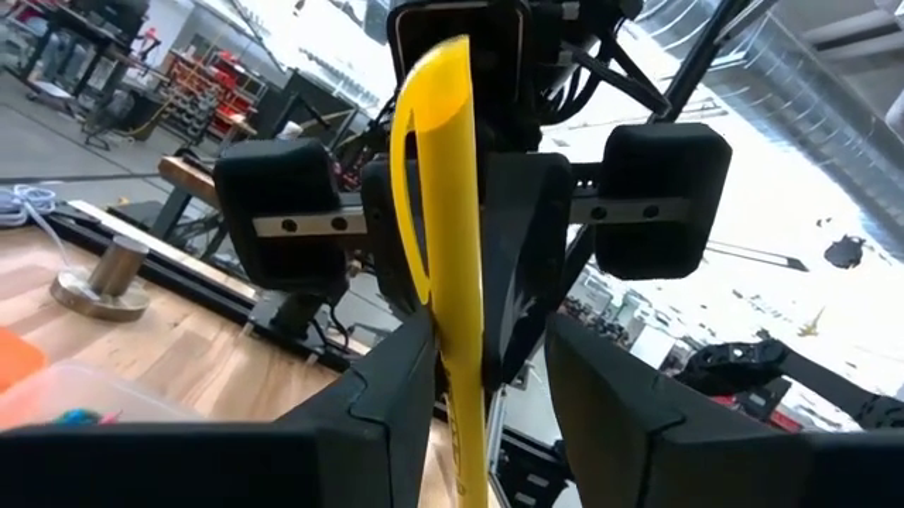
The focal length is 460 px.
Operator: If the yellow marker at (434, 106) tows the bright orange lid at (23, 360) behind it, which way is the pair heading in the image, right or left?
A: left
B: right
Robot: B
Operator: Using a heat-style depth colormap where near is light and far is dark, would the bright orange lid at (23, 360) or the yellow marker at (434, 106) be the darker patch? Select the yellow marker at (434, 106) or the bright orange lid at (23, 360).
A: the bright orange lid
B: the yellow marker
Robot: A
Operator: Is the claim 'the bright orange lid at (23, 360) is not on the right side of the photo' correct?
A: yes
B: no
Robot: A
